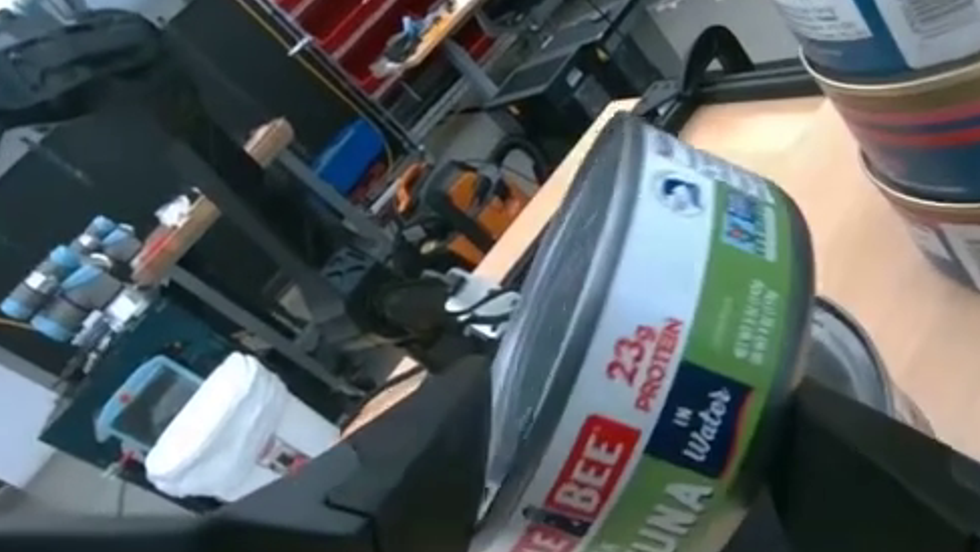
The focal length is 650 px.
How far from the camera would you say the tilted tin @ (657, 371) is? Roughly is fine. -> 8 cm
